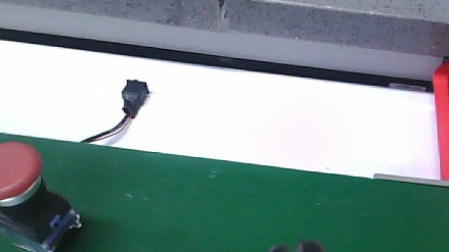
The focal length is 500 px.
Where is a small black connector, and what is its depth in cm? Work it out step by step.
Pixel: (135, 92)
Edge pixels: (125, 113), (140, 82)
Apparent size = sqrt((140 - 125)^2 + (113 - 82)^2) = 34 px
Physical size: about 3.6 cm
Depth = focal length * physical size / apparent size = 500 * 3.6 / 34 = 52.9 cm
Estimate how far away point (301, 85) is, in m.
0.53
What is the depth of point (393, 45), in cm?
47.7
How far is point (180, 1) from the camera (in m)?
0.47
